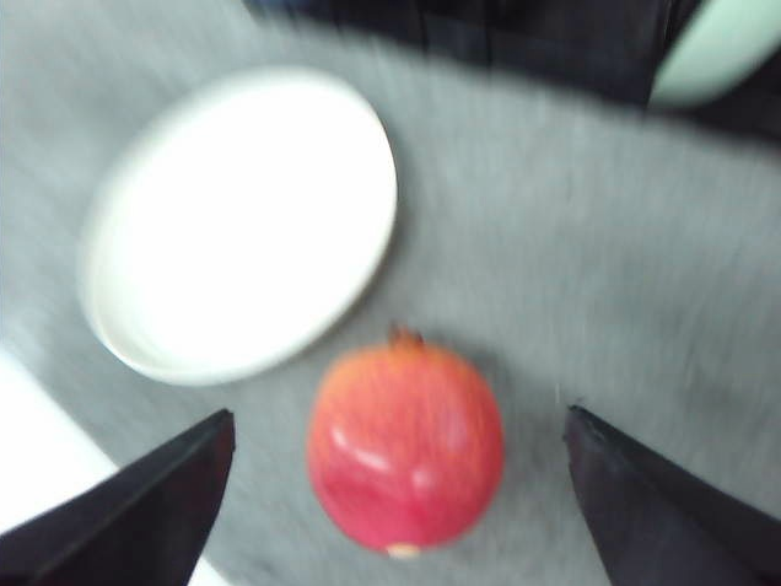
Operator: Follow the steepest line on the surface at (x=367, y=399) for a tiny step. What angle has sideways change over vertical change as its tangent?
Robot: 74°
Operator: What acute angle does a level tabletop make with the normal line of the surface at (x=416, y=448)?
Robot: 66°
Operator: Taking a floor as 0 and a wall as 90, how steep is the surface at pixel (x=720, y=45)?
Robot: 87°
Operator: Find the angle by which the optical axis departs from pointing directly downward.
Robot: 31°
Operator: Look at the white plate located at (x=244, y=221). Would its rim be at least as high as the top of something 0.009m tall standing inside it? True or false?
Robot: true
